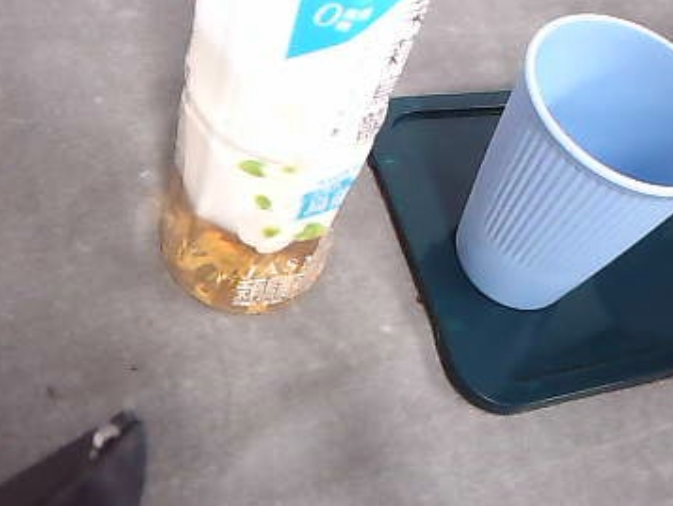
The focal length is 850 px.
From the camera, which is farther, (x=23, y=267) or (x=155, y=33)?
(x=155, y=33)

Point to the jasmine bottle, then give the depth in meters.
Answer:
[306, 55], 0.221 meters

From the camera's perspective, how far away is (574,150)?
0.889ft

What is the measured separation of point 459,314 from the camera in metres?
0.356

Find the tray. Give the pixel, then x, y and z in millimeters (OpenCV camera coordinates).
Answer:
(655, 320), at (144, 31, 378)

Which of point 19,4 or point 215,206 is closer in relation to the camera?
point 215,206

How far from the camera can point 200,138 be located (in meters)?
0.268

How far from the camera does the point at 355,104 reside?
0.239 metres

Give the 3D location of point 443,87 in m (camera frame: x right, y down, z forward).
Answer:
(0.055, -0.084, 0.431)

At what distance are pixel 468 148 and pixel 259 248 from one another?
0.148m

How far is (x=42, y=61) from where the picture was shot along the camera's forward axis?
1.260ft

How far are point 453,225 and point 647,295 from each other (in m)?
0.097

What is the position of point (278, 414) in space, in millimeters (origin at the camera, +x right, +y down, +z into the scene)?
(-21, 60, 325)

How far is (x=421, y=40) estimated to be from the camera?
44.4 cm

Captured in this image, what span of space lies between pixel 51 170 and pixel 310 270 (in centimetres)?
11.4

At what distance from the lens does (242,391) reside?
12.87 inches

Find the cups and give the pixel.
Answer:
(598, 159)

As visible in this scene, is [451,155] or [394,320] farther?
[451,155]

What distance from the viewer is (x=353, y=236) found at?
0.373 metres

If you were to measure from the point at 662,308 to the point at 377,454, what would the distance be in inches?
6.06
